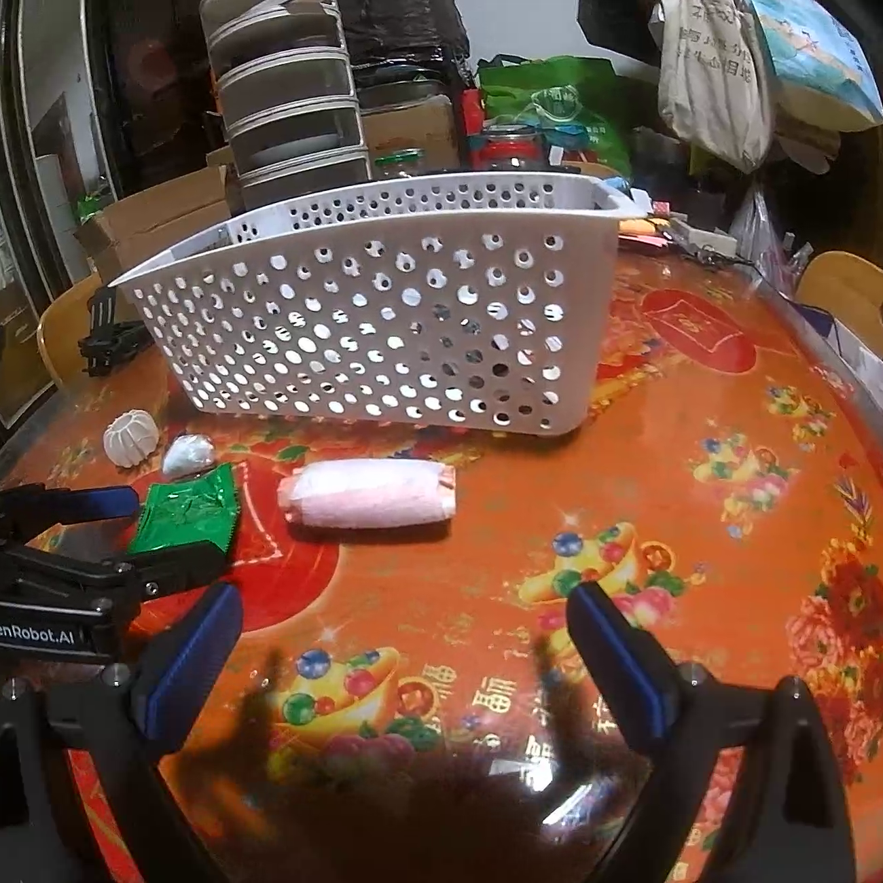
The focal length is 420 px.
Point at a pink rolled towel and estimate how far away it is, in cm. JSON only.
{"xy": [369, 494], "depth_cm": 17.1}
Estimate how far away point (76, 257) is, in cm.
94.0
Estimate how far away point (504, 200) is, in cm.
27.8
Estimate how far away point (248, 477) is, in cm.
23.4
